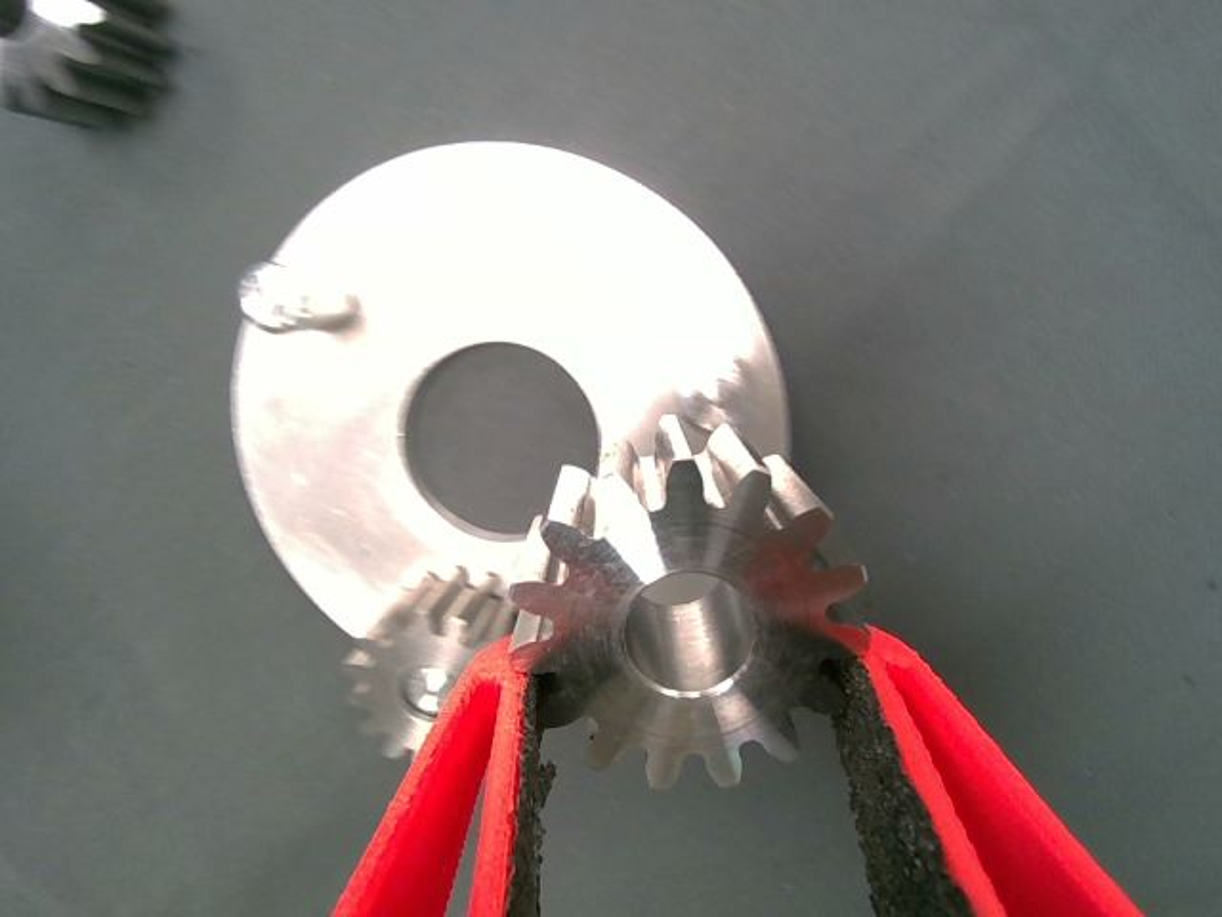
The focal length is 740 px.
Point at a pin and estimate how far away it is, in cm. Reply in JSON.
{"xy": [289, 298], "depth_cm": 14.7}
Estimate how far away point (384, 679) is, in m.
0.165
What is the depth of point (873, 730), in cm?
7.6
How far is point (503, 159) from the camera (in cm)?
16.0
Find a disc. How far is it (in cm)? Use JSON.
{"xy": [480, 251], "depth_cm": 16.5}
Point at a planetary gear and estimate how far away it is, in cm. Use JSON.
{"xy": [688, 619], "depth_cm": 9.3}
